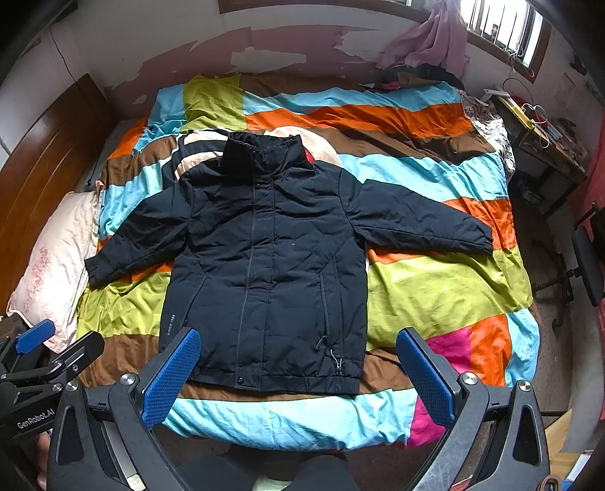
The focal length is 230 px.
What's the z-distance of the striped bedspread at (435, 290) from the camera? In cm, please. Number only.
50.8
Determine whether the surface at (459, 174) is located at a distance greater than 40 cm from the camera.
Yep.
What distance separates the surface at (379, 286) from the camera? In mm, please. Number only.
538
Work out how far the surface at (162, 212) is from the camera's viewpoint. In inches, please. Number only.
23.0
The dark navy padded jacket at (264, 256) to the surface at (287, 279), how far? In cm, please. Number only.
8.9
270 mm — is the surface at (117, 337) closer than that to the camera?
Nope.
